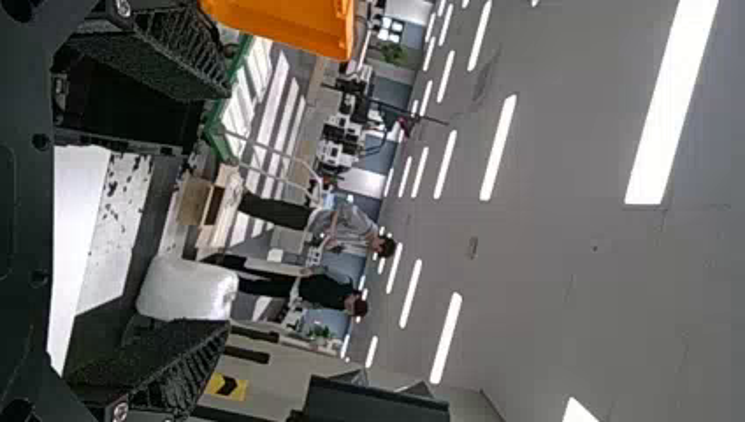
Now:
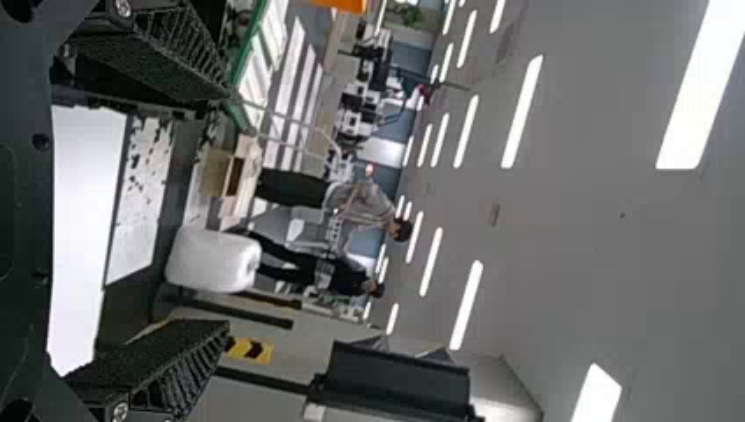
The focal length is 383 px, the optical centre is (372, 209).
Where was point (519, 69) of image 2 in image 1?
[495, 106]
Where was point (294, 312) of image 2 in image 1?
[270, 345]
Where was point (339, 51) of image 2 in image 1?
[323, 85]
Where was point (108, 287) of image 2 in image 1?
[78, 317]
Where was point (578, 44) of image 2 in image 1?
[550, 86]
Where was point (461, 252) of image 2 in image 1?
[440, 283]
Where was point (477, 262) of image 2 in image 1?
[455, 295]
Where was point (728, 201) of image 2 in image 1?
[690, 236]
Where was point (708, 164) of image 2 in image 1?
[672, 200]
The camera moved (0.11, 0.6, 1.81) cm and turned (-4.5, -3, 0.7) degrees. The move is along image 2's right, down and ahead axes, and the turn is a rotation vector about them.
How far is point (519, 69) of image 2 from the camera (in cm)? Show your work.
Same point in image 1: (495, 106)
Lens distortion: small
With the camera's turn undone = (495, 106) rotated by (4.5, 3, -0.7) degrees = (519, 69)
Disparity in x = 519 - 519 = 0 px, too small to triangulate
Depth ≈ 494.2 cm
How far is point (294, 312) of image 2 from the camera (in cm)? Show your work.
Same point in image 1: (270, 345)
Lens distortion: small
With the camera's turn undone = (270, 345) rotated by (4.5, 3, -0.7) degrees = (295, 312)
Disparity in x = 295 - 294 = 1 px, too small to triangulate
Depth ≈ 307.1 cm
